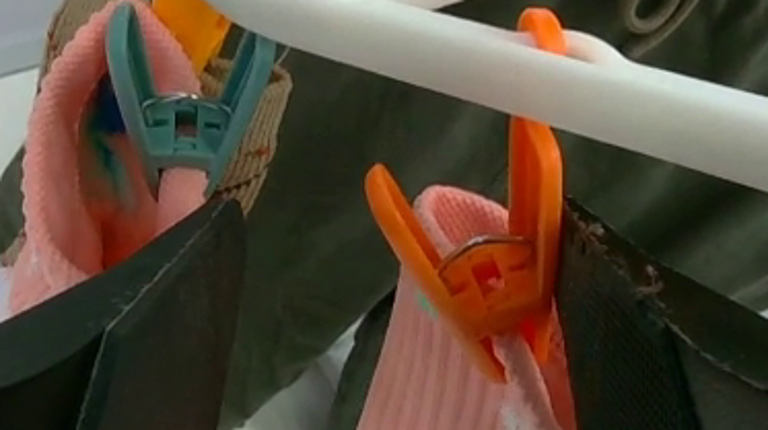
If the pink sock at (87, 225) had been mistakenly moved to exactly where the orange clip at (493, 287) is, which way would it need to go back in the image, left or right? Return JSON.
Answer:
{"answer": "left"}
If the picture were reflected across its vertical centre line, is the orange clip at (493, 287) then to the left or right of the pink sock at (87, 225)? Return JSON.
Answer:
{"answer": "left"}
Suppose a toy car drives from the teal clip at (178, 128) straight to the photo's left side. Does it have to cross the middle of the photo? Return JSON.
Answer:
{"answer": "no"}
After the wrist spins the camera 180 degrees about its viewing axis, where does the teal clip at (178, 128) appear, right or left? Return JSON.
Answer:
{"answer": "right"}
